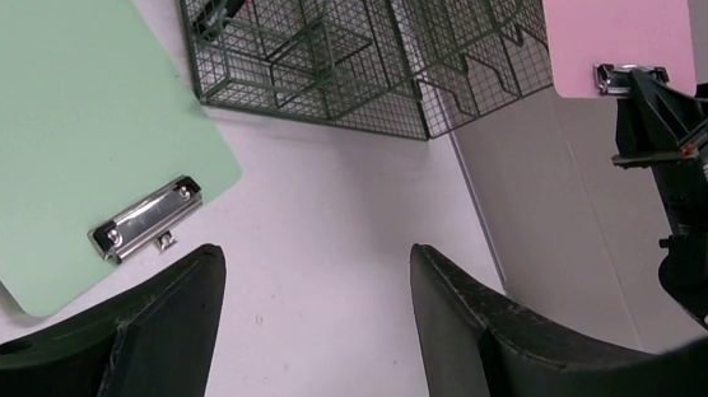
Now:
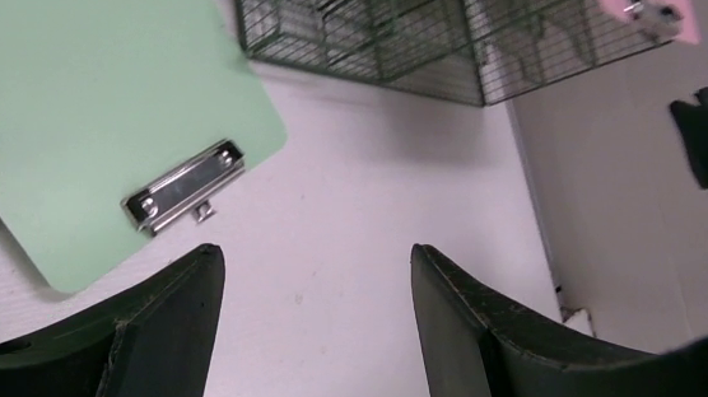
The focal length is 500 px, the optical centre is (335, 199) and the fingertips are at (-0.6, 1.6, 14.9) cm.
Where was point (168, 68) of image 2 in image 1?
[128, 114]
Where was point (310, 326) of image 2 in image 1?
[271, 345]
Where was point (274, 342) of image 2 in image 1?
[237, 361]
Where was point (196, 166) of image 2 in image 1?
[158, 200]
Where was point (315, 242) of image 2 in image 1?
[272, 267]
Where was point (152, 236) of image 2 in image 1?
[117, 263]
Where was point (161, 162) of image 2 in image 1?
[123, 197]
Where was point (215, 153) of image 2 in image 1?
[175, 188]
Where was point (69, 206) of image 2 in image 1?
[40, 238]
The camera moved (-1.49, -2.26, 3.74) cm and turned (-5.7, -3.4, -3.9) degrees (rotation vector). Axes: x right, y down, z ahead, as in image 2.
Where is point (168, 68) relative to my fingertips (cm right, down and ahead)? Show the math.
Match in image 1: (128, 114)
Lens distortion: small
Without the rotation = (128, 114) rotated by (5.7, 3.4, 3.9) degrees = (165, 51)
Disparity in y = 51 − 68 = -17 px
Pixels from centre = 51 − 199 = -148 px
Depth = (focal length × move down − pixels from centre × move ahead) ÷ disparity = (500 × (-2.26) − (-148) × 3.74) ÷ (-17) = (-1130 − (-553.52)) ÷ (-17) = -576.48 ÷ (-17) = 33.9 cm
Right of the camera = (x − centre x) × depth ÷ focal length = (168 − 335) × 33.9 ÷ 500 = -11.3 cm
Down from the camera = (y − centre y) × depth ÷ focal length = (68 − 199) × 33.9 ÷ 500 = -8.9 cm
Offset = (right, down, depth) − fingertips = (-11.3, -8.9, 33.9) − (-0.6, 1.6, 14.9) = (-10.7, -10.5, 19.0) cm
If I closed now, would that point be between the fingertips? no
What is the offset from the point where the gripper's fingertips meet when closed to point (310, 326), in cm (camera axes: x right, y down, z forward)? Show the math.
Match in image 1: (271, 345)
Lens distortion: small
Without the rotation = (271, 345) rotated by (5.7, 3.4, 3.9) degrees = (294, 288)
Disparity in y = 288 − 326 = -38 px
Pixels from centre = 288 − 199 = 89 px
Depth = (focal length × move down − pixels from centre × move ahead) ÷ disparity = (500 × (-2.26) − 89 × 3.74) ÷ (-38) = (-1130 − 332.86) ÷ (-38) = -1462.86 ÷ (-38) = 38.5 cm
Right of the camera = (x − centre x) × depth ÷ focal length = (310 − 335) × 38.5 ÷ 500 = -1.9 cm
Down from the camera = (y − centre y) × depth ÷ focal length = (326 − 199) × 38.5 ÷ 500 = 9.8 cm
Offset = (right, down, depth) − fingertips = (-1.9, 9.8, 38.5) − (-0.6, 1.6, 14.9) = (-1.3, 8.2, 23.6) cm
If I closed now, would that point be between the fingertips? no
